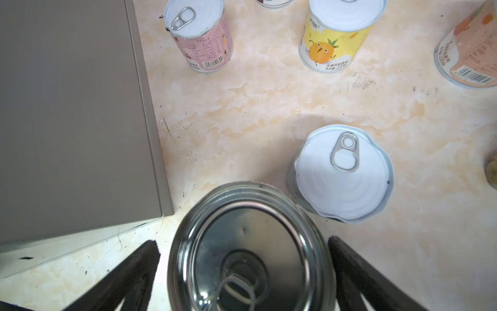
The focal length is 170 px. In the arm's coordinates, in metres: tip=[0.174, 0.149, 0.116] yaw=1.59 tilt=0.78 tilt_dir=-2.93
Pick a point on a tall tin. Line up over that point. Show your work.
Tall tin: at (242, 212)
Where the gripper would land: (239, 246)
Error right in the image ~ 0.003 m
Error up in the image ~ 0.017 m
Image right, in the arm's axes = (cos(yaw), sin(yaw)) = (cos(1.59), sin(1.59)) = (-0.019, 1.000)
Image up, in the arm's axes = (-sin(yaw), cos(yaw)) = (-1.000, -0.019)
Move = error right * image right + error up * image up = 0.003 * (-0.019, 1.000) + 0.017 * (-1.000, -0.019) = (-0.017, 0.003) m
Target = tip + move = (0.174, 0.149) + (-0.017, 0.003) = (0.157, 0.152) m
Distance to move = sqrt((-0.017)**2 + 0.003**2) = 0.017 m
Lined up before the move (within 0.02 m)? 0.017 < 0.02, so yes
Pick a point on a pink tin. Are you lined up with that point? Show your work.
Pink tin: at (201, 37)
Where the gripper would land: (239, 246)
Error right in the image ~ -0.053 m
Error up in the image ~ 0.195 m
Image right, in the arm's axes = (cos(yaw), sin(yaw)) = (cos(1.59), sin(1.59)) = (-0.019, 1.000)
Image up, in the arm's axes = (-sin(yaw), cos(yaw)) = (-1.000, -0.019)
Move = error right * image right + error up * image up = -0.053 * (-0.019, 1.000) + 0.195 * (-1.000, -0.019) = (-0.194, -0.057) m
Target = tip + move = (0.174, 0.149) + (-0.194, -0.057) = (-0.020, 0.092) m
Distance to move = sqrt((-0.194)**2 + (-0.057)**2) = 0.202 m
Lined up (within 0.02 m)? 0.202 >= 0.02, so no
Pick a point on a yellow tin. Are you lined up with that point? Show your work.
Yellow tin: at (336, 35)
Where the gripper would land: (239, 246)
Error right in the image ~ 0.091 m
Error up in the image ~ 0.175 m
Image right, in the arm's axes = (cos(yaw), sin(yaw)) = (cos(1.59), sin(1.59)) = (-0.019, 1.000)
Image up, in the arm's axes = (-sin(yaw), cos(yaw)) = (-1.000, -0.019)
Move = error right * image right + error up * image up = 0.091 * (-0.019, 1.000) + 0.175 * (-1.000, -0.019) = (-0.177, 0.088) m
Target = tip + move = (0.174, 0.149) + (-0.177, 0.088) = (-0.003, 0.237) m
Distance to move = sqrt((-0.177)**2 + 0.088**2) = 0.198 m
Lined up (within 0.02 m)? 0.198 >= 0.02, so no
